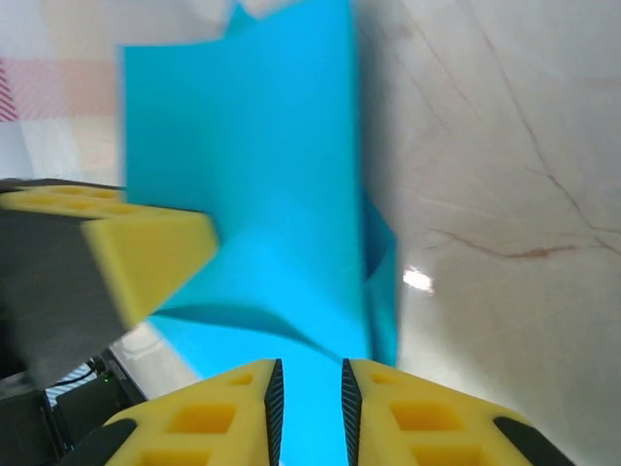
Query: Which has the lower depth value, pixel [397, 49] or pixel [131, 247]?
Result: pixel [397, 49]
Query: how far apart pixel [231, 313] and pixel [270, 202]
Report lengths in cm.
Result: roughly 4.9 centimeters
Query: Of pixel [231, 313] and pixel [579, 447], which one is farther from the camera?
Result: pixel [231, 313]
Query: In the actual world, pixel [397, 49] is how far from pixel [579, 447]? Report lengths in cm.
Result: roughly 9.3 centimeters
Query: From the camera, how far is pixel [270, 202]? Report lengths in cm.
Result: roughly 12.0 centimeters
Query: Report the depth difference of pixel [40, 34] with respect to pixel [572, 33]. Report lengths in cm.
Result: roughly 25.8 centimeters
